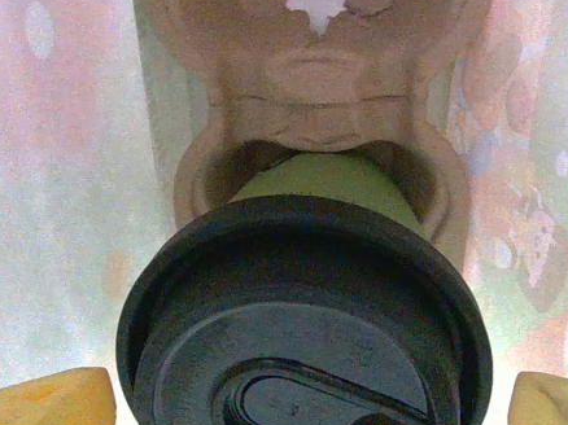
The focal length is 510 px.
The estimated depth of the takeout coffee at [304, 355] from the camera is 0.10 metres.
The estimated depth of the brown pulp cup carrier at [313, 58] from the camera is 0.17 metres.
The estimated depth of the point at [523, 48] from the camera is 0.15 metres.
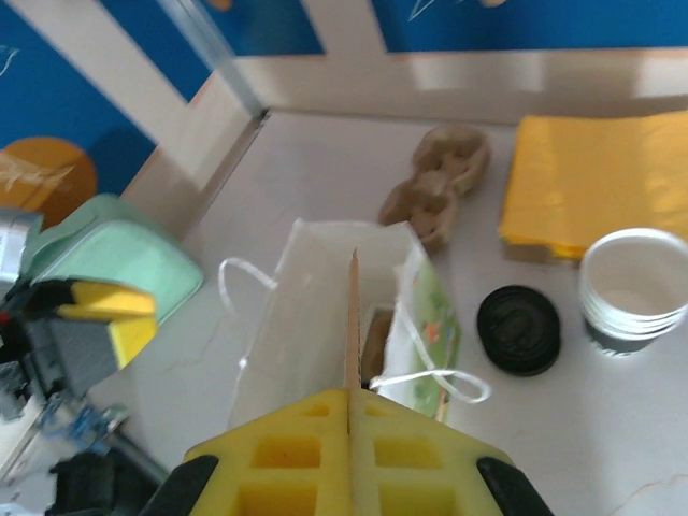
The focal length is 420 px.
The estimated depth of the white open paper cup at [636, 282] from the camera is 0.38 metres.
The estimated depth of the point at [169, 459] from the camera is 0.64 metres.
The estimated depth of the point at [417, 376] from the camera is 0.34 metres.
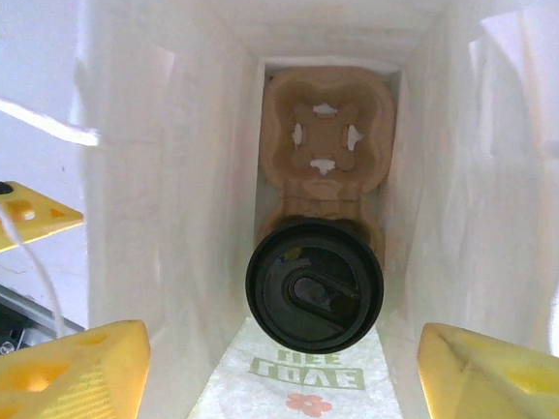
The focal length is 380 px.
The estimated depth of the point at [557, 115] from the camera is 0.09 metres.
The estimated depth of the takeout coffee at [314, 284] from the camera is 0.24 metres.
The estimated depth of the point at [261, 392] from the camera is 0.22 metres.
